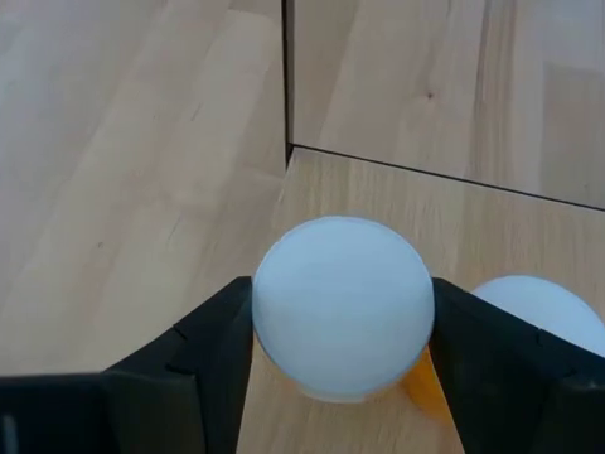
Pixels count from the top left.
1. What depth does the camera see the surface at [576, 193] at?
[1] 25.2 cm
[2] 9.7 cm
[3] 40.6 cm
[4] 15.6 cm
[1]
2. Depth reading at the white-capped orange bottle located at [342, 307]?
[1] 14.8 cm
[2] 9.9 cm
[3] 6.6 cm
[2]
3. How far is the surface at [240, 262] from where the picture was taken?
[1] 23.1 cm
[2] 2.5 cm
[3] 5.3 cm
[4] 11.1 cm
[1]
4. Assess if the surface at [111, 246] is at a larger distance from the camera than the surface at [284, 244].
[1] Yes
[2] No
[1]
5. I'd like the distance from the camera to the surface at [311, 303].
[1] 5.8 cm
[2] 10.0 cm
[2]
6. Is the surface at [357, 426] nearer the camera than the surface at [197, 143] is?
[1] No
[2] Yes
[2]
